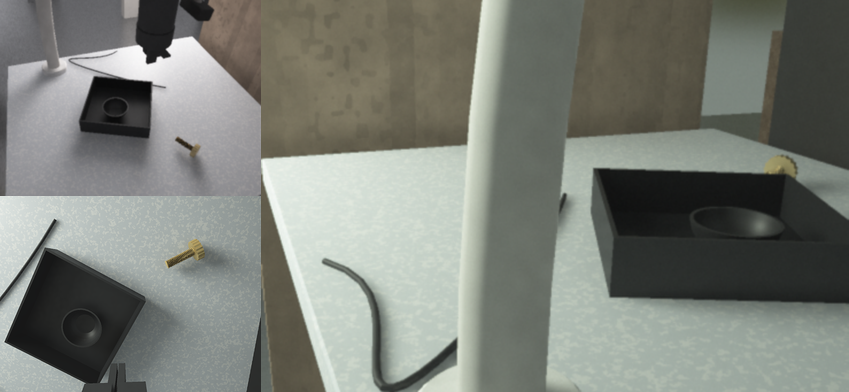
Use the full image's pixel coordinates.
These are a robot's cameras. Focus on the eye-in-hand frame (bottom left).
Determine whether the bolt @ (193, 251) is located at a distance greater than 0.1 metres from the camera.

Yes.

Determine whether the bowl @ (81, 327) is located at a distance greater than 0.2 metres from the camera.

Yes.

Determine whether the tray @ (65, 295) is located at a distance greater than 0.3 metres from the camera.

Yes.

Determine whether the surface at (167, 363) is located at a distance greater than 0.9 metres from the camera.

No.

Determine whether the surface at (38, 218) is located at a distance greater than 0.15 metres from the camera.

Yes.

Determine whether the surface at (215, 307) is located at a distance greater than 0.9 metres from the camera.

No.

